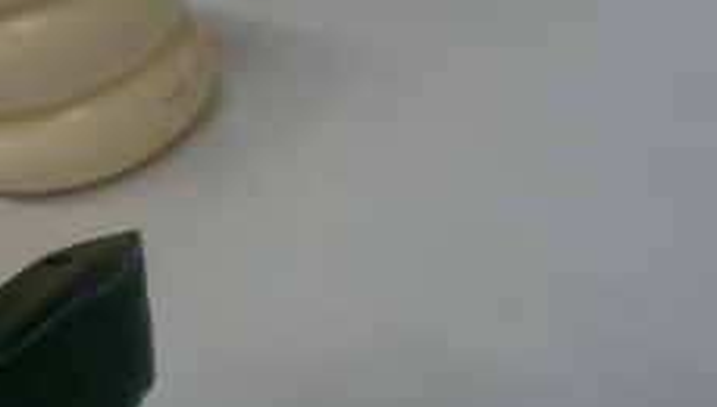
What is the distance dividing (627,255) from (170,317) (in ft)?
0.420

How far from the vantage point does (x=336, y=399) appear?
0.543 ft

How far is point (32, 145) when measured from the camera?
0.222 meters

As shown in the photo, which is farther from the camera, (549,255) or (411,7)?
(411,7)

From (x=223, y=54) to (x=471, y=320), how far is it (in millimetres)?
175

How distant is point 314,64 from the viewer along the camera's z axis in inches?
11.00

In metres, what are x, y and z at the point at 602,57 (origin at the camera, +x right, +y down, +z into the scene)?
(0.093, -0.055, 0.252)

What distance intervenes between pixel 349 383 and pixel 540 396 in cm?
4.7

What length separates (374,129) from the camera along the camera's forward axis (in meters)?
0.241

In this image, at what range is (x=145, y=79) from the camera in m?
0.229

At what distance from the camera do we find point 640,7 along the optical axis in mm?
275

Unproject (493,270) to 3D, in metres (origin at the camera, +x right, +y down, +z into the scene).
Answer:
(0.038, 0.019, 0.187)

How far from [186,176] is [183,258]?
0.039m

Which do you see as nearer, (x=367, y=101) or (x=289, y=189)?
(x=289, y=189)

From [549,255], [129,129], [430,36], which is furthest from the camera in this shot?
[430,36]

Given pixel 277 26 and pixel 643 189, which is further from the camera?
pixel 277 26

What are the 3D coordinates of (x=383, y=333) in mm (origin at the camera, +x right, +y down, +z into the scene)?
(7, 34, 178)

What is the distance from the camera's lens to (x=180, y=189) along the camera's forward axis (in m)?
0.234

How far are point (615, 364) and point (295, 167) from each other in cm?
12.2

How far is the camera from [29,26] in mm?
201

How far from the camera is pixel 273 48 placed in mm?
292

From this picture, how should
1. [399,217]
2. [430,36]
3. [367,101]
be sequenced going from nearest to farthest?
[399,217] → [367,101] → [430,36]
